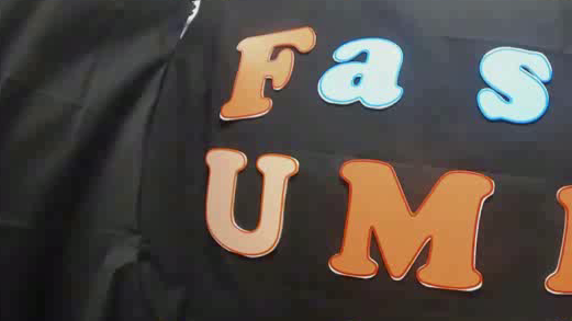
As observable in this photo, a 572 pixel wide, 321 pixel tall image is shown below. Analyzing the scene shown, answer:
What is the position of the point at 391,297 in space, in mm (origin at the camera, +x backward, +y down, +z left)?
(-747, 361, -219)

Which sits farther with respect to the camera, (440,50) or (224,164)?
(224,164)

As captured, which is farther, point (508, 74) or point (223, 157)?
point (223, 157)

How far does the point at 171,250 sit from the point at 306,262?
488 millimetres

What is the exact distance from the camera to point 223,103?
42.59 inches

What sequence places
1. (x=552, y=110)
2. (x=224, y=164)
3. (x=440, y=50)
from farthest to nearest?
(x=224, y=164)
(x=440, y=50)
(x=552, y=110)

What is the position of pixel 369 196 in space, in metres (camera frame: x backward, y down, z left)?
(-0.809, 0.095, -0.191)

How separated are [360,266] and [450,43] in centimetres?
68.5

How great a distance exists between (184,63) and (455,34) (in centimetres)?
89.4

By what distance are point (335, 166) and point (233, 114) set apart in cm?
37.4

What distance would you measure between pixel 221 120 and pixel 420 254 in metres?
0.70

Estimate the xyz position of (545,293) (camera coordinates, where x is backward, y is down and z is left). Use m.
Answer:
(-0.590, 0.350, -0.546)

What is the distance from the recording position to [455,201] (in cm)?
71.9

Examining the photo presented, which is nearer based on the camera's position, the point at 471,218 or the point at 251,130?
the point at 471,218

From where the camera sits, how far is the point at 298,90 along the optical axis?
3.191ft

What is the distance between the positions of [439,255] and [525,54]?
0.63 meters

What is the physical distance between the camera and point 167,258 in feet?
3.60

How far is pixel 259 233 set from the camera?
93.5 cm

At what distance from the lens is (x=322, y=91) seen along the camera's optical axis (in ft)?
3.06

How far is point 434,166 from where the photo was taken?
76.0 centimetres

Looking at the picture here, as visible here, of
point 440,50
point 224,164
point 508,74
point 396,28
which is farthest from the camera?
point 224,164

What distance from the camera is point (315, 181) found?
883mm

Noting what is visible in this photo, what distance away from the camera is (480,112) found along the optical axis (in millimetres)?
743
